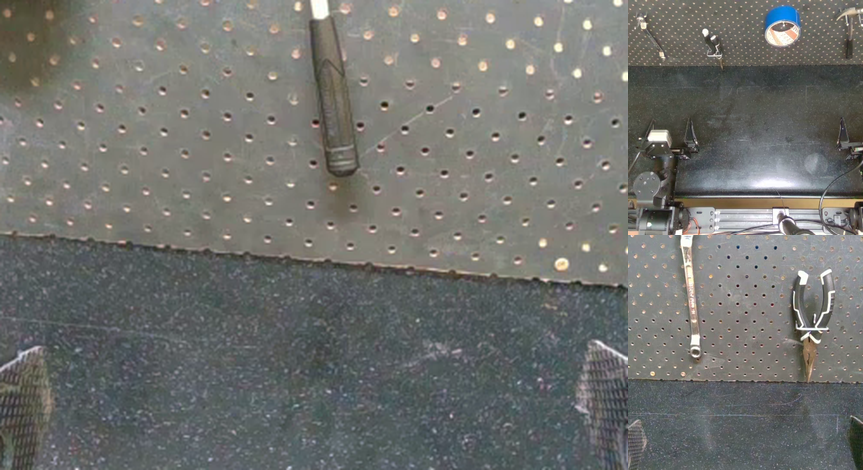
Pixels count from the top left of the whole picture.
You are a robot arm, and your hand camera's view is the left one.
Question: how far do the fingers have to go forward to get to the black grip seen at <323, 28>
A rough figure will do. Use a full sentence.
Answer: Depth-wise, along the approach, the black grip seen at <323, 28> lies in front of the fingers by 23 cm.

